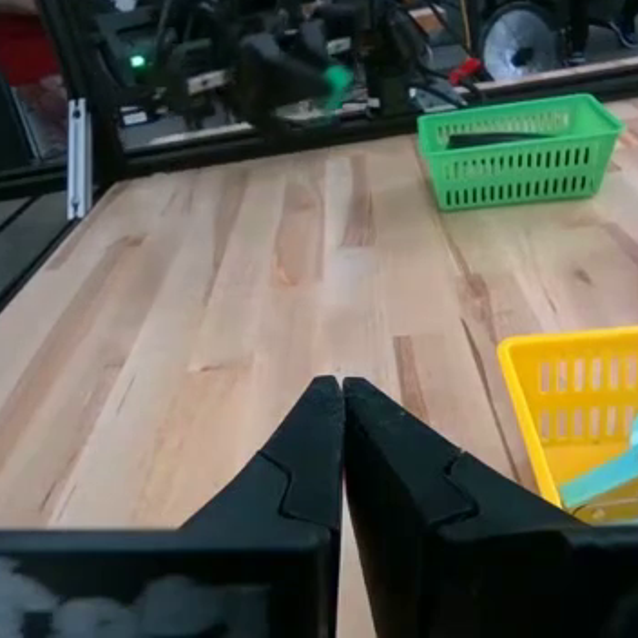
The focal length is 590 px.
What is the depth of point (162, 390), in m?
0.362
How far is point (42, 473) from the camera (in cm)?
31.7
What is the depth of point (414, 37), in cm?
65.4
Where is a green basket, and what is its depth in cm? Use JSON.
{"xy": [535, 169], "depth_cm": 46.3}
